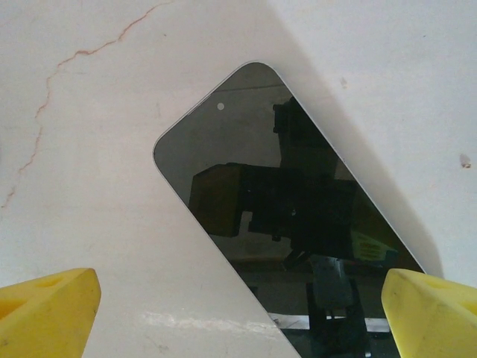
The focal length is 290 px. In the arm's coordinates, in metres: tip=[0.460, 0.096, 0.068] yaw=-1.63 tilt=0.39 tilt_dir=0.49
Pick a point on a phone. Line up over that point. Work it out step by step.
Phone: pixel (291, 224)
Where the gripper would land: (260, 238)
Error right in the image ≈ 0.014 m
Error up in the image ≈ 0.008 m
Image right, in the arm's axes = (cos(yaw), sin(yaw)) = (cos(-1.63), sin(-1.63)) = (-0.059, -0.998)
Image up, in the arm's axes = (-sin(yaw), cos(yaw)) = (0.998, -0.059)
Move = error right * image right + error up * image up = 0.014 * (-0.059, -0.998) + 0.008 * (0.998, -0.059) = (0.007, -0.014) m
New position = tip + move = (0.460, 0.096) + (0.007, -0.014) = (0.467, 0.082) m
Distance to move = sqrt(0.007^2 + (-0.014)^2) = 0.016 m
Lined up already (within 0.02 m)? 0.016 < 0.02, so yes
